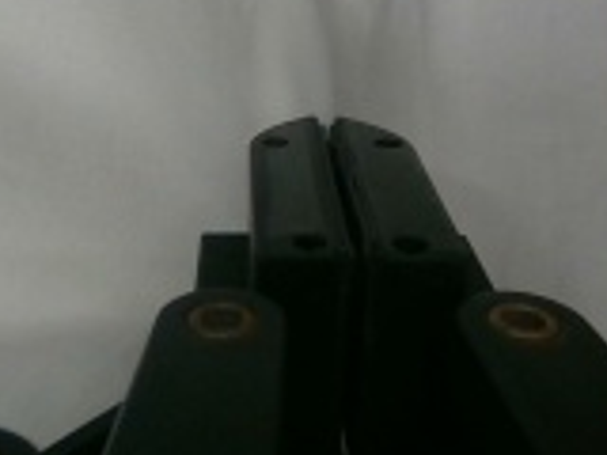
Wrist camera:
The 3D distance between the point at (165, 54) and the point at (381, 20) comes to 4 centimeters.
The Euclidean distance from the point at (582, 89) to the point at (202, 123) measures 7 centimeters.
From the lens, the point at (165, 54) is about 13 centimeters away.
